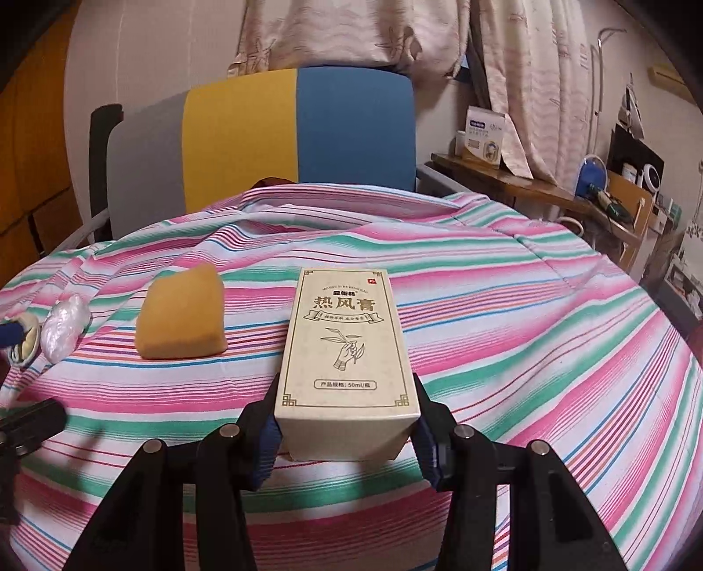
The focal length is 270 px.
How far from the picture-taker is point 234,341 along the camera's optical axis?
7.07 inches

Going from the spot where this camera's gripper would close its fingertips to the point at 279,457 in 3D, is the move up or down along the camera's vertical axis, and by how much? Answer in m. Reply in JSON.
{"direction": "down", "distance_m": 0.040}

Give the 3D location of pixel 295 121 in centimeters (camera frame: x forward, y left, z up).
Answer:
(64.6, 14.4, 54.7)

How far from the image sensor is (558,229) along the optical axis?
14.53 inches

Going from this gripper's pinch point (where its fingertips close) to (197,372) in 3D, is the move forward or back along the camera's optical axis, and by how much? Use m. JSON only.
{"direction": "forward", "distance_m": 0.028}

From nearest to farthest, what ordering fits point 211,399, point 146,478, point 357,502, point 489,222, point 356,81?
1. point 146,478
2. point 357,502
3. point 211,399
4. point 489,222
5. point 356,81

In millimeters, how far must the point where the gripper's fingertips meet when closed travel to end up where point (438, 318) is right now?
105

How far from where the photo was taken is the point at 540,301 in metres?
0.221

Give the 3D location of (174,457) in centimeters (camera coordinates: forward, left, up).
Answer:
(6.3, 5.4, -4.8)

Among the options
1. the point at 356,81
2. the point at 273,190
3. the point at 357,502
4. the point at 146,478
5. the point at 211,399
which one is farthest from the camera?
the point at 356,81

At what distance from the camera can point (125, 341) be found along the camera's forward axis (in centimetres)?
16.0

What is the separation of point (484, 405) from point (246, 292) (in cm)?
19.5

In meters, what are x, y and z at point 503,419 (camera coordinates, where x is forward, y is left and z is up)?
(0.125, -0.090, -0.064)

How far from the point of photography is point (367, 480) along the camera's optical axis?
0.360ft

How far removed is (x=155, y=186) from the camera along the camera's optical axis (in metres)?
0.664

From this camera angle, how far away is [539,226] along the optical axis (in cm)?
38.0

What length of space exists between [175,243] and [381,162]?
2.155 feet

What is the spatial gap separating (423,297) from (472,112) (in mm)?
972

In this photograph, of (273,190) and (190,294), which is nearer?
(190,294)

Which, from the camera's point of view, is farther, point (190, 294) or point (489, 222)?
point (489, 222)

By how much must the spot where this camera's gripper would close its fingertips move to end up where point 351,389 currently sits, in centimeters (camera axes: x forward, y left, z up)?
(-3.7, -0.1, 0.7)

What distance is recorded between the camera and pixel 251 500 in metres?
0.099

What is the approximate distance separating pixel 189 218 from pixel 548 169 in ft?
4.240

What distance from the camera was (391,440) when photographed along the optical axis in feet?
0.317

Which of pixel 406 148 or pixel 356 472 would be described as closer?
pixel 356 472

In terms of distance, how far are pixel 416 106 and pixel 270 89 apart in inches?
23.98

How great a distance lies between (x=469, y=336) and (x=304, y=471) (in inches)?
5.76
